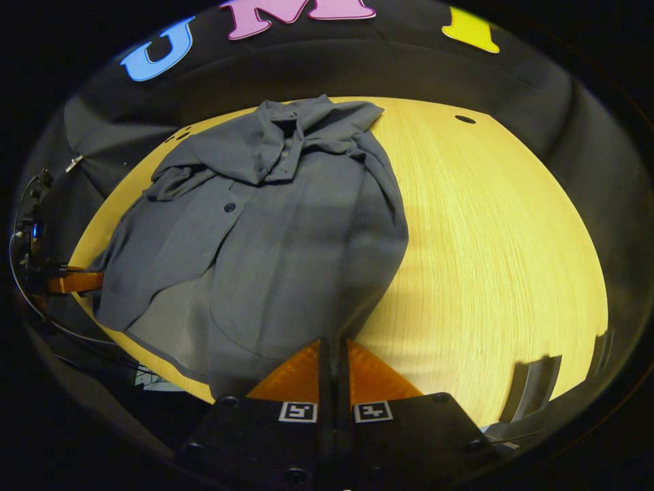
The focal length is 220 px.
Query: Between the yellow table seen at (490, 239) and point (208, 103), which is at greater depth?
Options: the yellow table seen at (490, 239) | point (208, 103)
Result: point (208, 103)
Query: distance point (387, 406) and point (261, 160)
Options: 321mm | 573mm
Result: 321mm
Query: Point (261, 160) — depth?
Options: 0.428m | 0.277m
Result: 0.277m
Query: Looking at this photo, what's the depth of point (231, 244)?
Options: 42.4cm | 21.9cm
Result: 21.9cm
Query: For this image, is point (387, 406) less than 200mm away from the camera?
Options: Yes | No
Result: Yes
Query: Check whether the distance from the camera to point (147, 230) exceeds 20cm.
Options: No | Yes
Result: Yes
